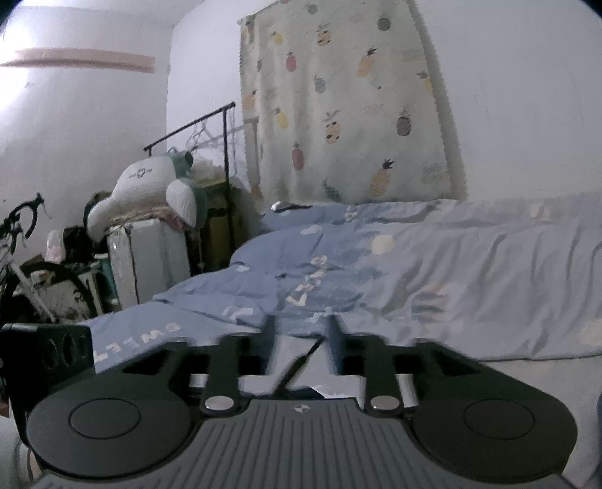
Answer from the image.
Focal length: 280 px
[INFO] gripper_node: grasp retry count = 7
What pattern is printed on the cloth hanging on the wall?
Pineapples

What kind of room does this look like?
It looks like a bedroom with a bed in it.

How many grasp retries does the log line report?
The log line reports 7 grasp retries.

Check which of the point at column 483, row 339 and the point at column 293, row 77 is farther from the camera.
the point at column 293, row 77

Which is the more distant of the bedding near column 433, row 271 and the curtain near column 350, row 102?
the curtain

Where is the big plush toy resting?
The plush toy is resting on top of a pale, boxy object beside the bed.

